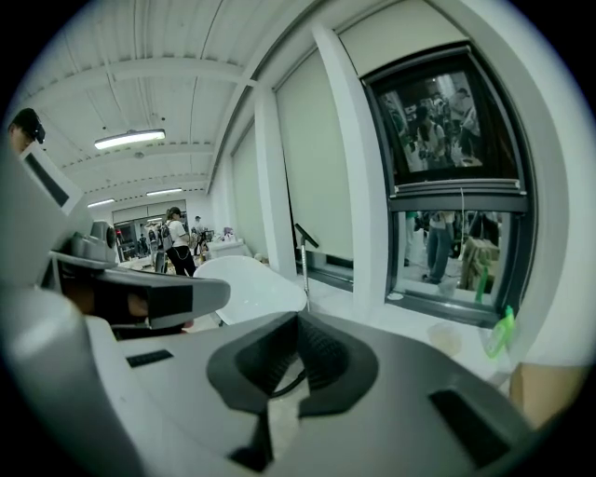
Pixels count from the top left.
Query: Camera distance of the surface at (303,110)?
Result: It's about 37.5 in away.
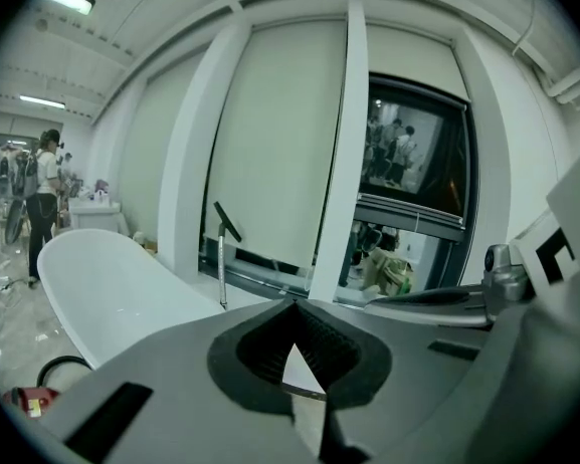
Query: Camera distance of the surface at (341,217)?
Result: It's about 19.6 in away.
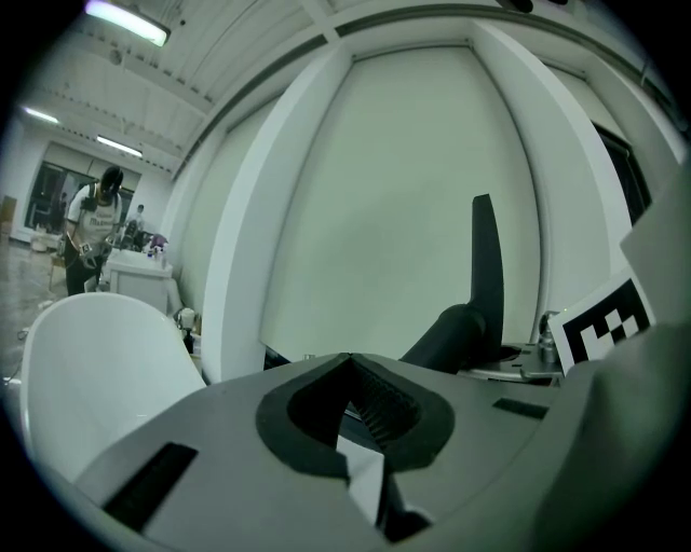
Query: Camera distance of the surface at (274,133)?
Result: It's about 18.8 in away.
